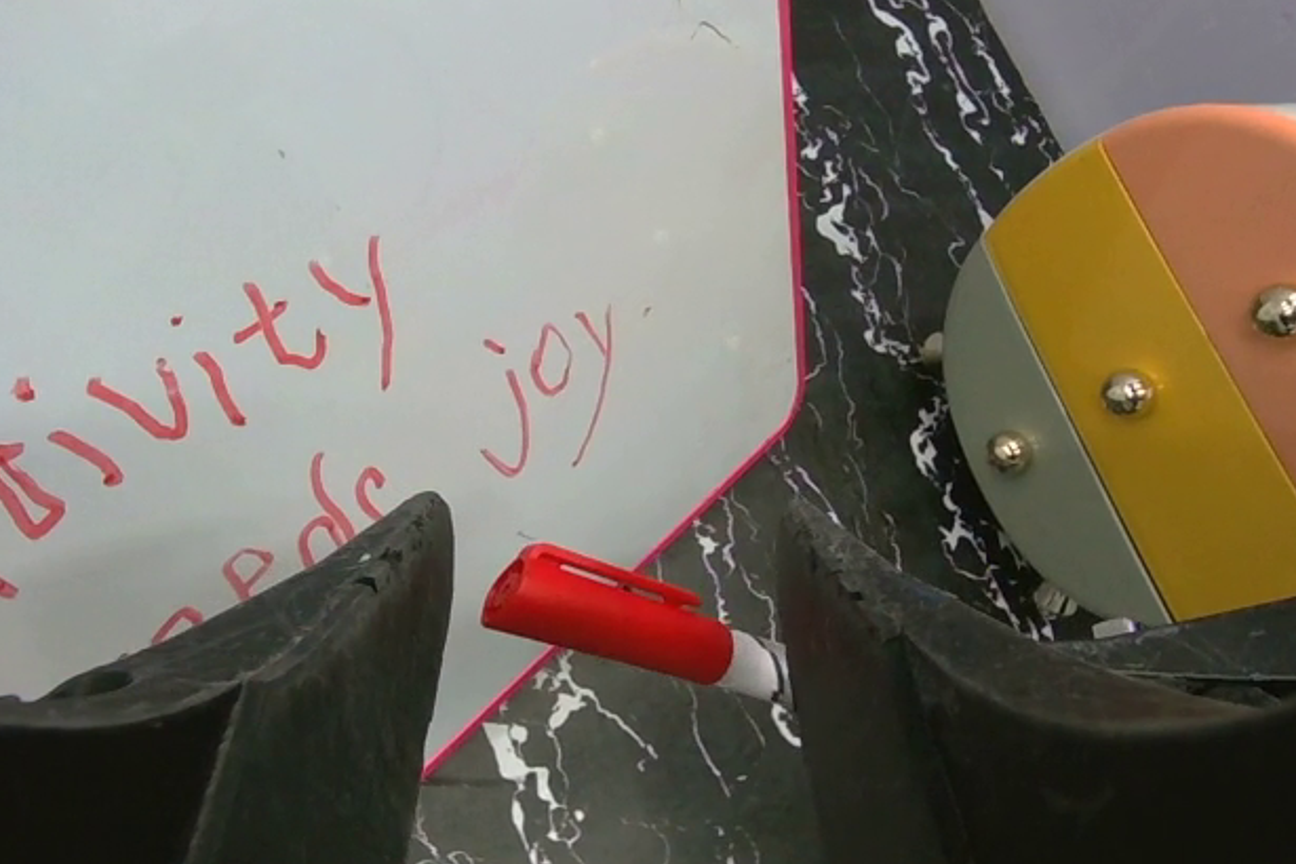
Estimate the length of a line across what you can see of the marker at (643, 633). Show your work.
Real size ≈ 1.5 cm
Endpoints: (635, 665), (657, 581)
Size in the image = √((657 - 635)² + (665 - 581)²) = 87 px
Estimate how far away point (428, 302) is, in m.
0.277
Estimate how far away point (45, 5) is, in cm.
18.0
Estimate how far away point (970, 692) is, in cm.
7.1
